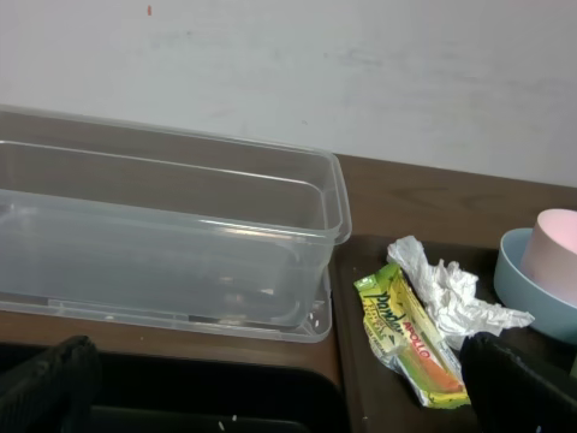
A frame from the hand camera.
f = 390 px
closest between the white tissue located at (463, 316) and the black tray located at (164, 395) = black tray
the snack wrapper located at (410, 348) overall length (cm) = 12.3
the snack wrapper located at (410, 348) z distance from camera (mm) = 298
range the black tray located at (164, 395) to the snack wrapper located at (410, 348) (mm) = 182
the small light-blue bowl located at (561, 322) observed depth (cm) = 31.1
